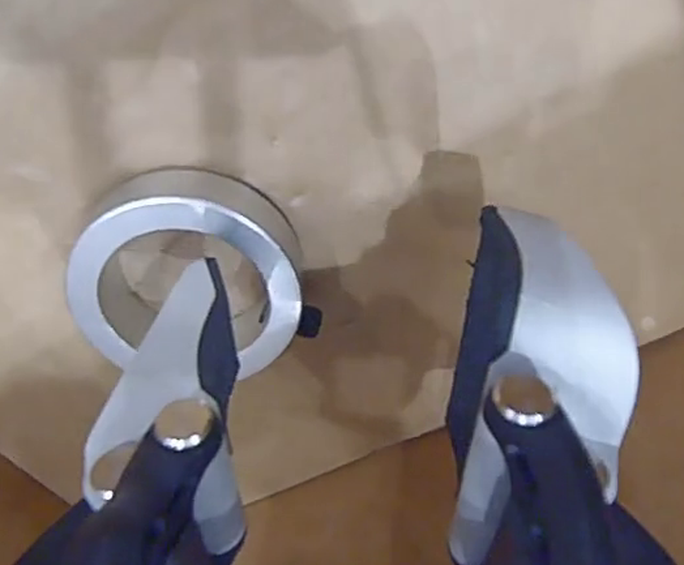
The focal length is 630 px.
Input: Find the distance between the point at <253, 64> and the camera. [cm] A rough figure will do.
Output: 12
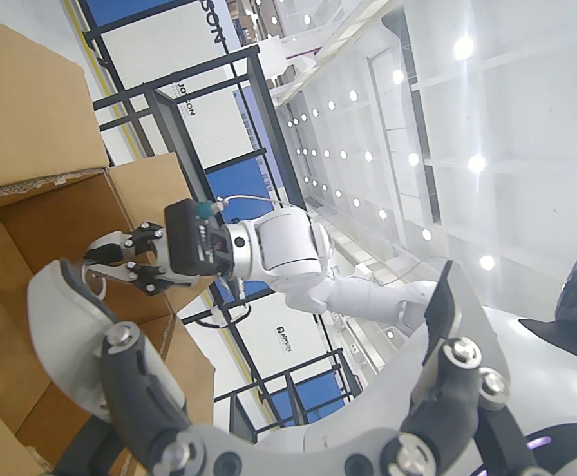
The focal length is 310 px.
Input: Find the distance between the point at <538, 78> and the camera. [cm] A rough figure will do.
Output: 373
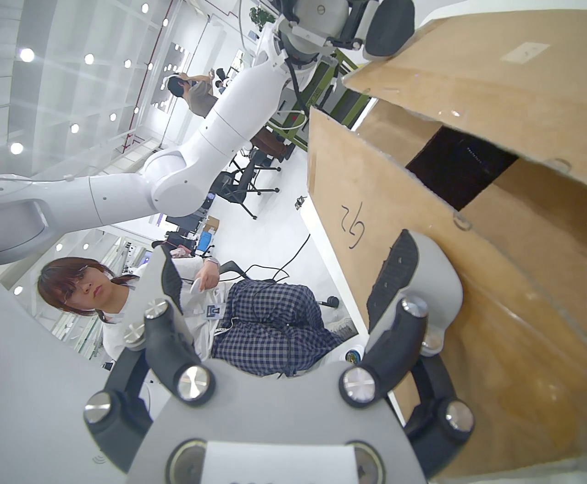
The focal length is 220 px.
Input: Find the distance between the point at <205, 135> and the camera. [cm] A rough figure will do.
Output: 39
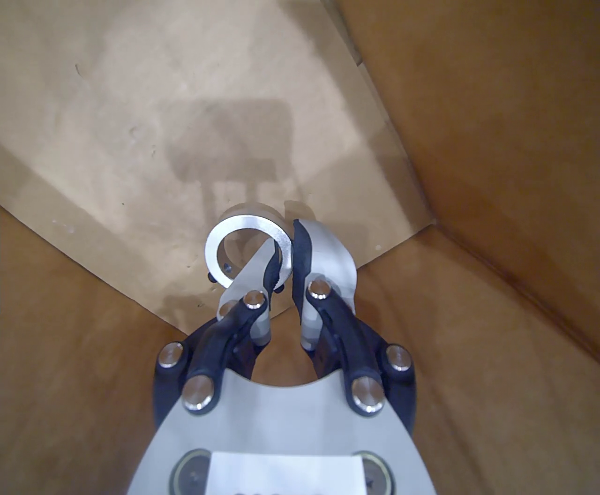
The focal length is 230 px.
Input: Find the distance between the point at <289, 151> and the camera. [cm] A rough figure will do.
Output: 13
